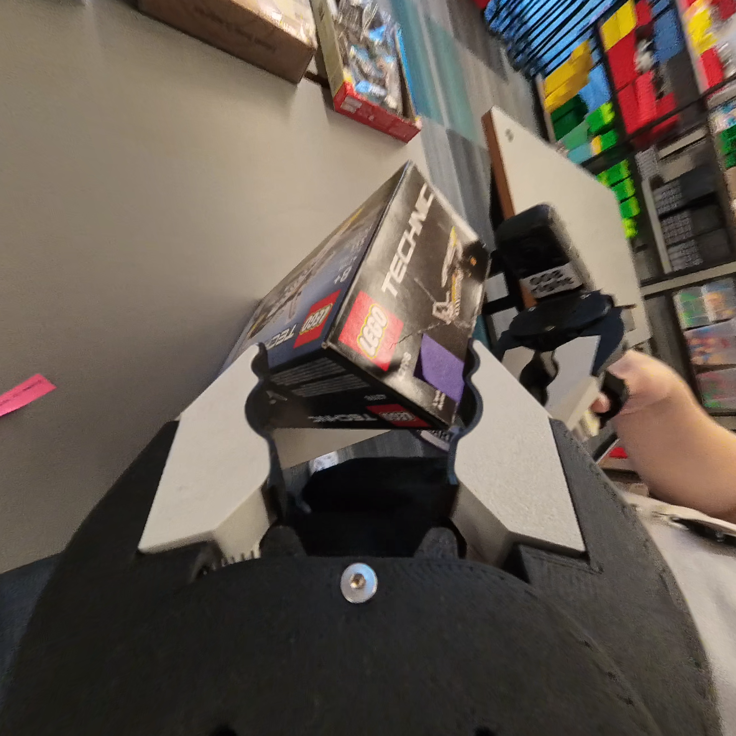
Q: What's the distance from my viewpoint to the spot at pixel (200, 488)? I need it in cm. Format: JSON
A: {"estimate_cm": 6.9}
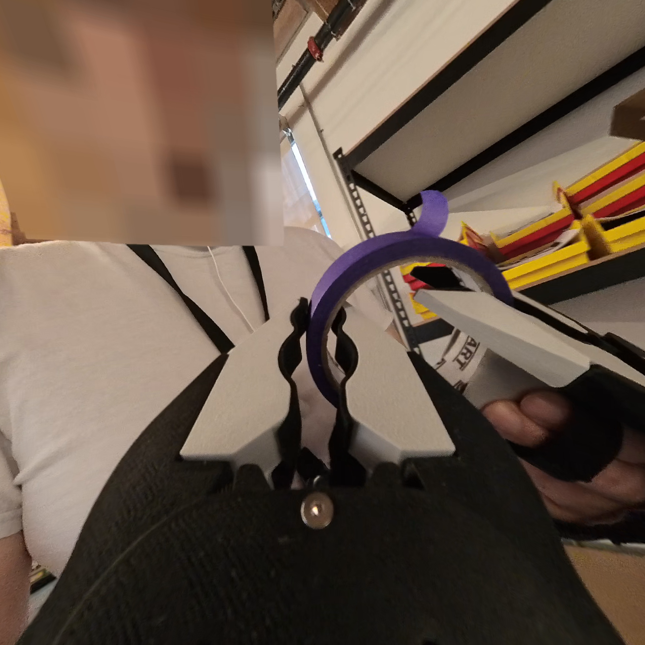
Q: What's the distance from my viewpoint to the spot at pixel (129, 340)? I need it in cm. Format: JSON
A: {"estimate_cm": 23.2}
